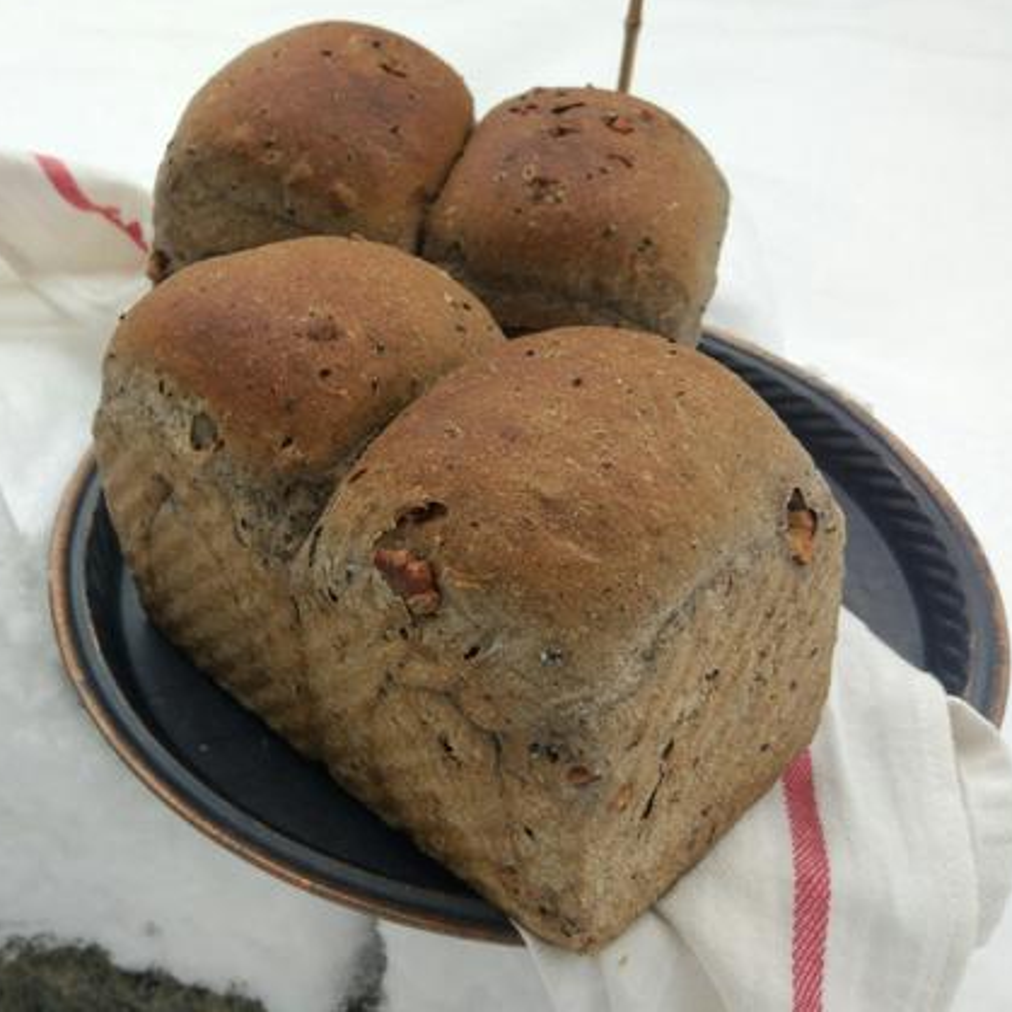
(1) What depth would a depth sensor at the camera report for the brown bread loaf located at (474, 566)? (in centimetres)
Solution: About 45.6 cm.
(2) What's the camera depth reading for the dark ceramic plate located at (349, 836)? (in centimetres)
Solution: Its depth is about 51.4 cm.
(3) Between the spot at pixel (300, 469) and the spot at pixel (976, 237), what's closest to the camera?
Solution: The spot at pixel (300, 469) is in front.
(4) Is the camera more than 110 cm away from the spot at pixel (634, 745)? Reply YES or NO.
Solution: NO.
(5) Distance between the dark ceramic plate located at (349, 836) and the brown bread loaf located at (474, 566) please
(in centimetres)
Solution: I get 10.2 cm.
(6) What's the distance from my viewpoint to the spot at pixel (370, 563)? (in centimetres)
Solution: 47.3 cm from the camera.
